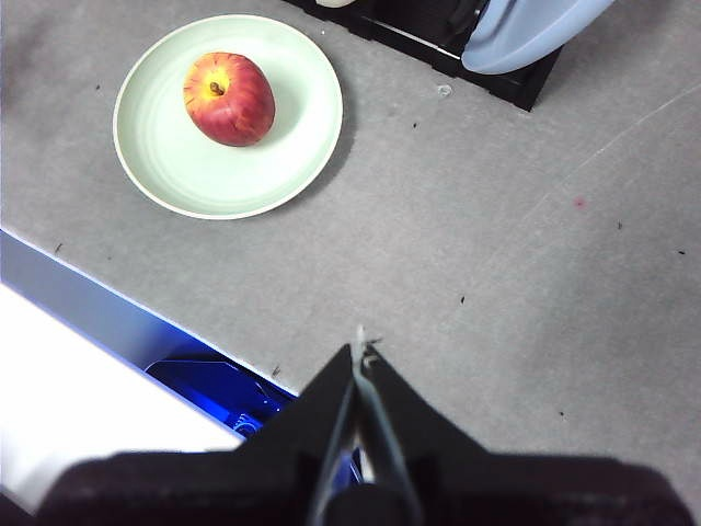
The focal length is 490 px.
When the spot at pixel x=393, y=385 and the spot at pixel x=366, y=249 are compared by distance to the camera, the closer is the spot at pixel x=393, y=385.
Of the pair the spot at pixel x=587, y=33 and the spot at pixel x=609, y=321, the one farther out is the spot at pixel x=587, y=33.
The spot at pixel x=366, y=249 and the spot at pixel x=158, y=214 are seven inches apart.
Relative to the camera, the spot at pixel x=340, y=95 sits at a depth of seventeen inches.
